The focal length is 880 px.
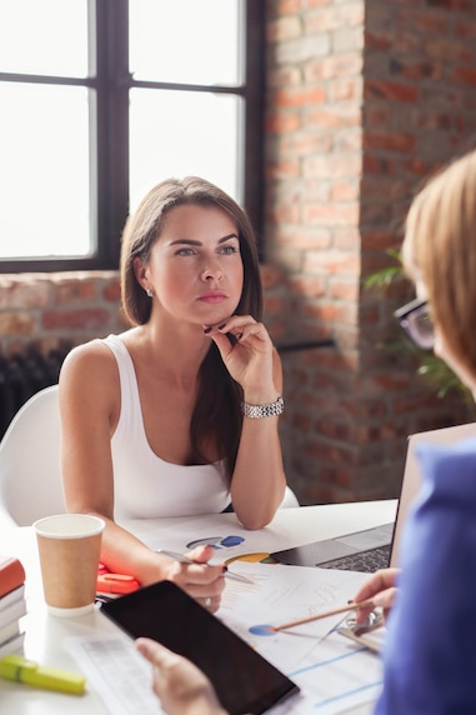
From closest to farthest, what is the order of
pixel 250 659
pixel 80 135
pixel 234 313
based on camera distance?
pixel 250 659 < pixel 234 313 < pixel 80 135

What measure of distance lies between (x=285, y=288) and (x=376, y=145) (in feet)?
2.04

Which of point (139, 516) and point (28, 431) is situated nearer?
point (139, 516)

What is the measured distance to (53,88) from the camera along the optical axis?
2858 mm

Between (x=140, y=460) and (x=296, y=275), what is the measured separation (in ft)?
5.47

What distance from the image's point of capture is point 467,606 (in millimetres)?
635

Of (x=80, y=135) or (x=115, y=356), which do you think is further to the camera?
(x=80, y=135)

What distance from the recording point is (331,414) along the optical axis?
314 centimetres

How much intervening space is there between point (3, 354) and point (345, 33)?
5.03 ft

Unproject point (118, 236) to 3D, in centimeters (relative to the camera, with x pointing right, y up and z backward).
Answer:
(-41, 42, -304)

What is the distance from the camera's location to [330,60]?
299 centimetres

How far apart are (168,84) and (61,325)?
0.93 meters

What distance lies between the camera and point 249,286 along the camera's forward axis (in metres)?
1.79

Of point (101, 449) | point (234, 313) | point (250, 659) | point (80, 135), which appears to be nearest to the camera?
point (250, 659)

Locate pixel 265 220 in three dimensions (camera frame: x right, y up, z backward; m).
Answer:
(0.10, 0.52, -3.35)

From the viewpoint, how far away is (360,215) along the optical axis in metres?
2.95

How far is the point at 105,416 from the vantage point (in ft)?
5.25

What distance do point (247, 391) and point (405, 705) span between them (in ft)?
3.43

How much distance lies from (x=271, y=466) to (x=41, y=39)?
1.82 meters

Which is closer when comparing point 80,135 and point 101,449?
point 101,449

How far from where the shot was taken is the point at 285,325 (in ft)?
10.8

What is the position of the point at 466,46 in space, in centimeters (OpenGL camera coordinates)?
(81, 110, -313)

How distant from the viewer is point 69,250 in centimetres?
299
